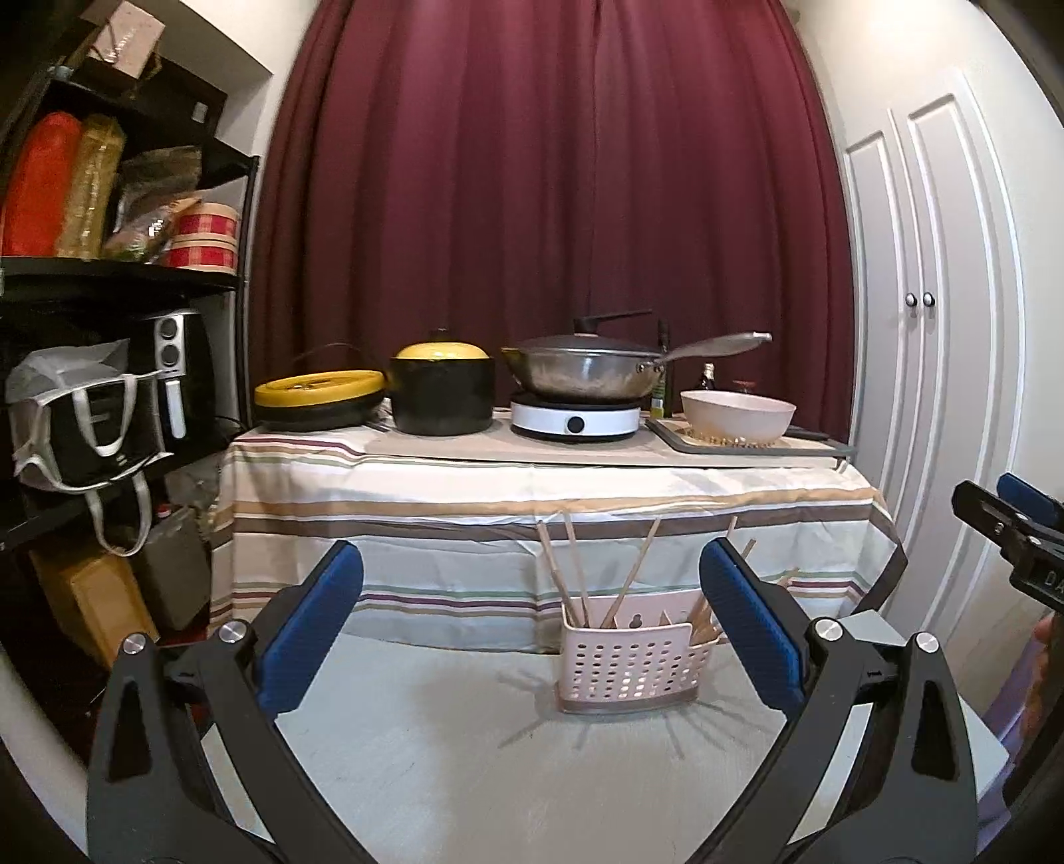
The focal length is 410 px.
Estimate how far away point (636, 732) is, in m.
0.370
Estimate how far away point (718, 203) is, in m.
0.939
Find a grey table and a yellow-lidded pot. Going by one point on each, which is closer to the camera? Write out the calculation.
Grey table: at (433, 752), depth ≈ 33.6 cm
Yellow-lidded pot: at (443, 389), depth ≈ 73.0 cm
Depths: 33.6 < 73.0
Answer: grey table
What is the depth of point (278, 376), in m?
1.006
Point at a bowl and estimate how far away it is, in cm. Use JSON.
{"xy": [739, 416], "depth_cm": 63.0}
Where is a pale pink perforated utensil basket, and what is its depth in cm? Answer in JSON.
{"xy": [632, 658], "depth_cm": 38.5}
